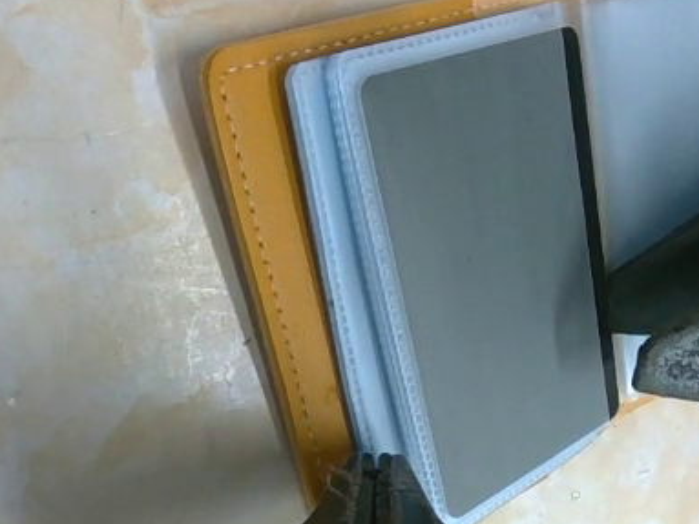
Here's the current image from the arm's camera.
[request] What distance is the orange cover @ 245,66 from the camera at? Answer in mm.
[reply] 124mm.
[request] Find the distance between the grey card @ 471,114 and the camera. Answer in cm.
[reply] 14.4cm.
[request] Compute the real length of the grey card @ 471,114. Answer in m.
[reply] 0.085m.
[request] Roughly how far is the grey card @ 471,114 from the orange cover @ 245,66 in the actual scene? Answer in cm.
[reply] 4.3cm.
